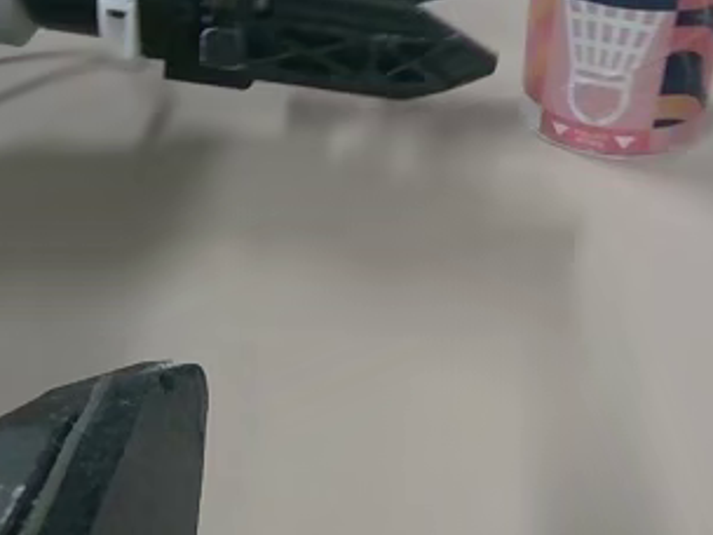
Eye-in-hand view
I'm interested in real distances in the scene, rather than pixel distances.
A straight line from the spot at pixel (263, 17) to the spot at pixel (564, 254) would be 5 inches long.
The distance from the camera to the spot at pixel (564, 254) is 10 inches.
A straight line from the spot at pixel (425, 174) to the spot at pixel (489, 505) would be 5 inches long.
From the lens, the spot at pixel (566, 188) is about 12 inches away.
